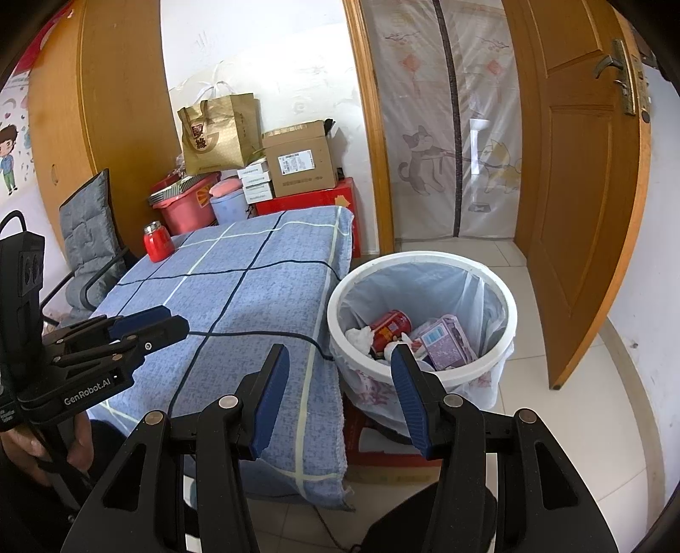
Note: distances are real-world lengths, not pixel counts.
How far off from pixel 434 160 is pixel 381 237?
517 mm

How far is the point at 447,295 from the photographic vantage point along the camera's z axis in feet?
1.286

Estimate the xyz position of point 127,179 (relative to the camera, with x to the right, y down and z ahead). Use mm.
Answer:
(-871, -441, 751)

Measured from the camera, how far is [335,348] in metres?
0.290

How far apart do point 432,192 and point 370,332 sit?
120.3 centimetres

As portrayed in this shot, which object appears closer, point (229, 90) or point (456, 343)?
point (456, 343)

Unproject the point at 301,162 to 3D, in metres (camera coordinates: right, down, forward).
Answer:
(-0.134, -0.458, 0.886)

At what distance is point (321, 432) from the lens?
0.732 feet

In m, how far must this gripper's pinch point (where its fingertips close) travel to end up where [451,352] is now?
0.183

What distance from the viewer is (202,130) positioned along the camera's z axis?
0.755m

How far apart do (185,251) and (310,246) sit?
37.3 centimetres

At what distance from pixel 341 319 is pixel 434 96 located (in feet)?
4.126

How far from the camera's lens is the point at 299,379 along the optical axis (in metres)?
0.259

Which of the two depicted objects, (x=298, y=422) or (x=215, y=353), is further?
(x=215, y=353)

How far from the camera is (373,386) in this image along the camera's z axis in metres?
0.262

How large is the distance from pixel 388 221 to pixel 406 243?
35.9cm

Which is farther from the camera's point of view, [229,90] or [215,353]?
[229,90]

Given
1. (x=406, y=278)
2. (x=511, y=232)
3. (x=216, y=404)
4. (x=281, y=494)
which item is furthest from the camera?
(x=511, y=232)

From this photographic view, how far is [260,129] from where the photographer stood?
3.183ft

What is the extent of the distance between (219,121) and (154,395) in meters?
0.927

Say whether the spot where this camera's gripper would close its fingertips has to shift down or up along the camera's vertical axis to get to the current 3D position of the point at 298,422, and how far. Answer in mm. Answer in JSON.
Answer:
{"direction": "down", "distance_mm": 92}

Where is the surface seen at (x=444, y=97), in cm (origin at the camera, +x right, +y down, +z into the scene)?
(52.8, -93.4, 96.3)

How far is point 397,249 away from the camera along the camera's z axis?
1.437m

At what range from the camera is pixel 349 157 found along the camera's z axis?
100.6 centimetres

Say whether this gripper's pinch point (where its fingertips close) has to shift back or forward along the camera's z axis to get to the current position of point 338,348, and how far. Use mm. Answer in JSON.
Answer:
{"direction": "forward", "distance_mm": 151}

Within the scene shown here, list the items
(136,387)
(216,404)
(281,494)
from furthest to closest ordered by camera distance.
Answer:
(281,494) > (136,387) > (216,404)

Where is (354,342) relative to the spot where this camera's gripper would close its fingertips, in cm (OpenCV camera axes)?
(2.0, 3.5, 19.8)
